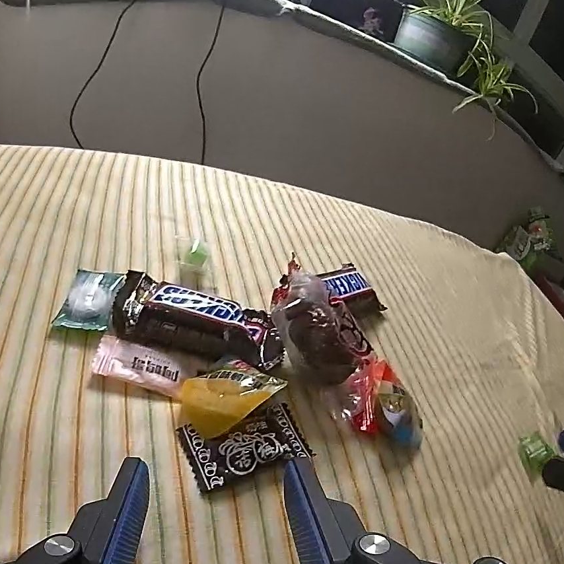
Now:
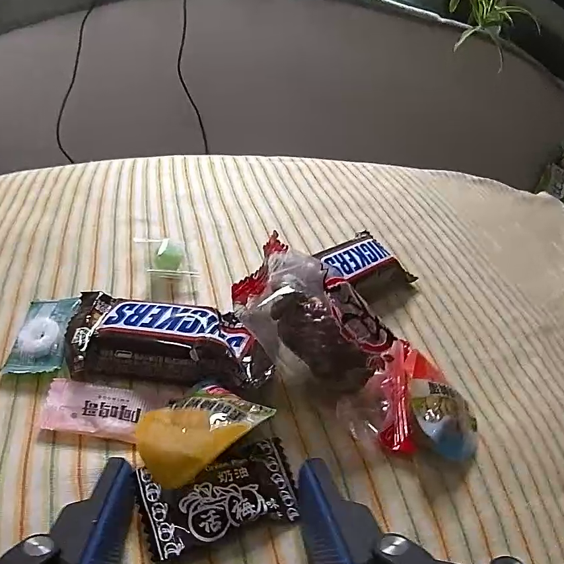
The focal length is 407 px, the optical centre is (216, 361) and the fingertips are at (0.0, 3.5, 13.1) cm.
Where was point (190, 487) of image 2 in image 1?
[226, 436]
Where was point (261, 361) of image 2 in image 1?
[275, 349]
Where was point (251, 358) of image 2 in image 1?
[264, 346]
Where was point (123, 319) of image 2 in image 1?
[170, 298]
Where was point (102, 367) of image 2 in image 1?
[147, 333]
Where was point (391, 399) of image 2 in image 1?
[361, 395]
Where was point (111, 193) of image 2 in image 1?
[142, 187]
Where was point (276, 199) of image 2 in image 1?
[279, 222]
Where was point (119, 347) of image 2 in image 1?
[166, 319]
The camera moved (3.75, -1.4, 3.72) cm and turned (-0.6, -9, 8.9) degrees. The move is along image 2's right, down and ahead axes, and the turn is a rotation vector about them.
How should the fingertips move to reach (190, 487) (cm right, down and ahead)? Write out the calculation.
Match in image 1: (226, 436)
Lens distortion: small
With the camera's turn undone = (226, 436) rotated by (0.6, 9, -8.9) degrees = (302, 425)
Disparity in x = 302 - 190 = 112 px
Pixels from centre = 302 - 216 = 86 px
Depth = (focal length × move right - pixels from centre × move ahead) / disparity = (407 × 3.75 - 86 × 3.72) / 112 = (1526.25 - 319.92) / 112 = 1206.33 / 112 = 10.8 cm
Right of the camera ≈ -0.7 cm
Down from the camera ≈ 3.5 cm
Offset = (right, down, depth) - fingertips = (-0.7, 3.5, 10.8) - (0.0, 3.5, 13.1) = (-0.7, 0.0, -2.3) cm
Between the fingers? yes
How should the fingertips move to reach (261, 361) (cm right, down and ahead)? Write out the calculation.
Match in image 1: (275, 349)
Lens distortion: small
With the camera's turn undone = (275, 349) rotated by (0.6, 9, -8.9) degrees = (339, 330)
Disparity in x = 339 - 261 = 78 px
Pixels from centre = 339 - 216 = 123 px
Depth = (focal length × move right - pixels from centre × move ahead) / disparity = (407 × 3.75 - 123 × 3.72) / 78 = (1526.25 - 457.56) / 78 = 1068.69 / 78 = 13.7 cm
Right of the camera = (x - centre x) × depth / focal length = (261 - 216) × 13.7 / 407 = 1.5 cm
Down from the camera = (y - centre y) × depth / focal length = (361 - 361) × 13.7 / 407 = 0.0 cm
Offset = (right, down, depth) - fingertips = (1.5, 0.0, 13.7) - (0.0, 3.5, 13.1) = (1.5, -3.5, 0.6) cm
Between the fingers? no
